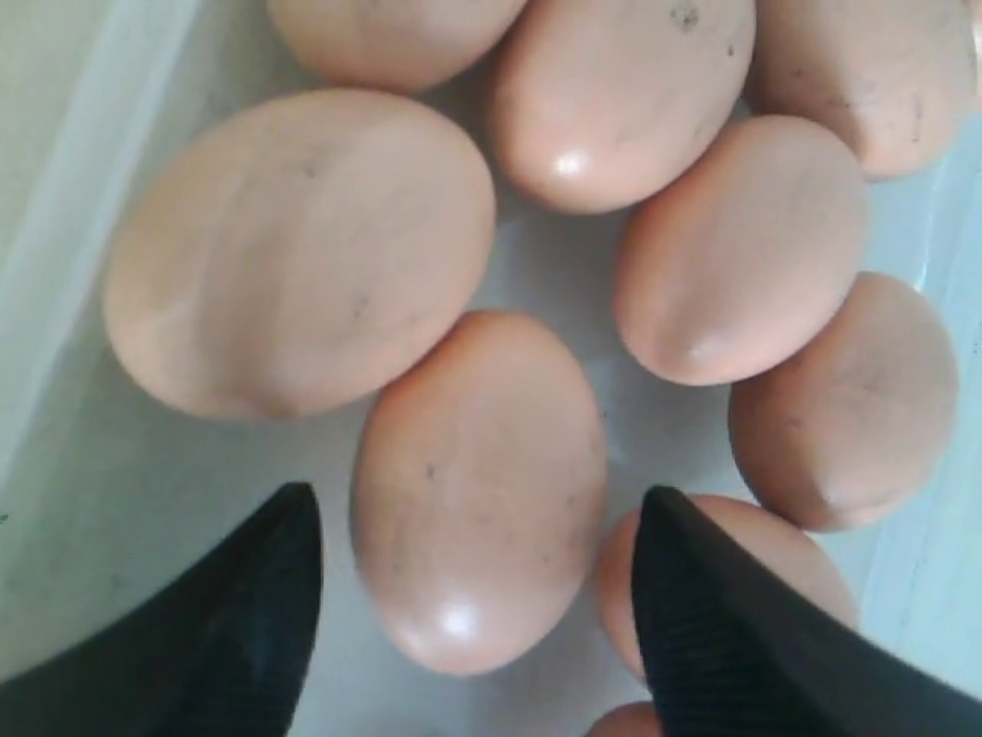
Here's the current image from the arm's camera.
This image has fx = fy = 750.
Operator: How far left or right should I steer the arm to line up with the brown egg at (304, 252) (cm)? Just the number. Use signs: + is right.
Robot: -2.2
